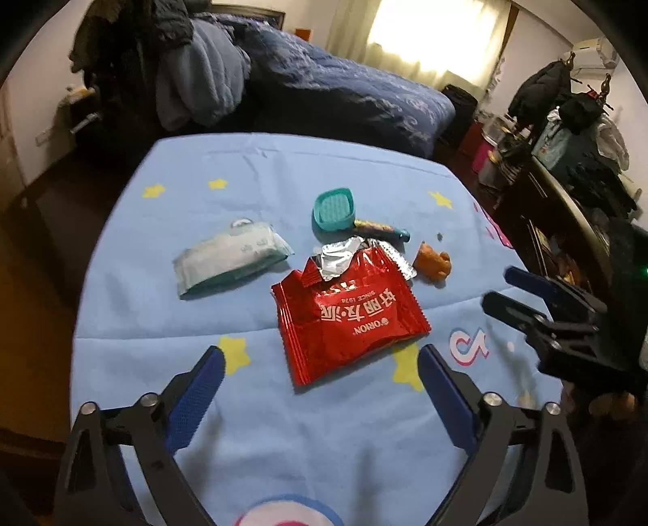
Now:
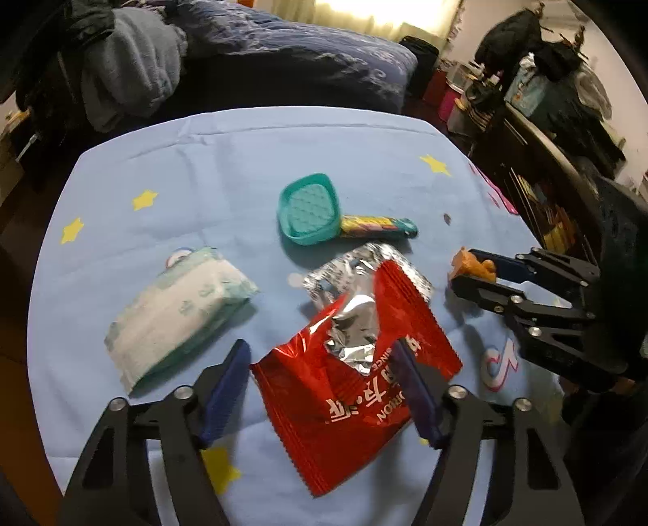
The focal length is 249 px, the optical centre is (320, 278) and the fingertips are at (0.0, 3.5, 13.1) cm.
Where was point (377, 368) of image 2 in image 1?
[360, 300]
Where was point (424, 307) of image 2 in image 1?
[402, 280]
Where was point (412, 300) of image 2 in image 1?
[393, 273]
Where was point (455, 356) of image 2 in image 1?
[426, 320]
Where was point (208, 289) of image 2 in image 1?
[263, 242]
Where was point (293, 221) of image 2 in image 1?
[322, 214]
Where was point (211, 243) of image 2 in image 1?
[265, 220]
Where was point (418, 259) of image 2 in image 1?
[408, 255]
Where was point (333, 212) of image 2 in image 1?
[349, 211]
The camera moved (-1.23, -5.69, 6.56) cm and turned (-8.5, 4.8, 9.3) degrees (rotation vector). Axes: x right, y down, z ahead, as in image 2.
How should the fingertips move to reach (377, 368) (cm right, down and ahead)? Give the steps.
Same point in image 1: (360, 300)
Lens distortion: small
With the camera's turn undone = (360, 300) rotated by (8.5, -4.8, -9.3) degrees = (339, 258)
Parallax in y = 258 - 368 = -110 px
Pixels from centre = 258 - 278 = -20 px
Depth = (focal length * move down - pixels from centre * move ahead) / parallax = (249 * (-5.69) - (-20) * 6.56) / (-110) = (-1416.81 - (-131.2)) / (-110) = -1285.61 / (-110) = 11.7 cm
Right of the camera ~ 2.9 cm
Down from the camera ~ 4.6 cm
Offset = (right, down, depth) - fingertips = (2.9, 4.6, 11.7) - (0.0, 3.5, 13.1) = (2.9, 1.1, -1.4) cm
Between the fingers? maybe
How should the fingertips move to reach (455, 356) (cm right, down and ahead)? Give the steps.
Same point in image 1: (426, 320)
Lens distortion: too large to triangulate
Depth by eye ~ 13.7 cm
Right of the camera ~ 8.7 cm
Down from the camera ~ 5.0 cm
Offset = (right, down, depth) - fingertips = (8.7, 5.0, 13.7) - (0.0, 3.5, 13.1) = (8.7, 1.5, 0.6) cm
Between the fingers? no
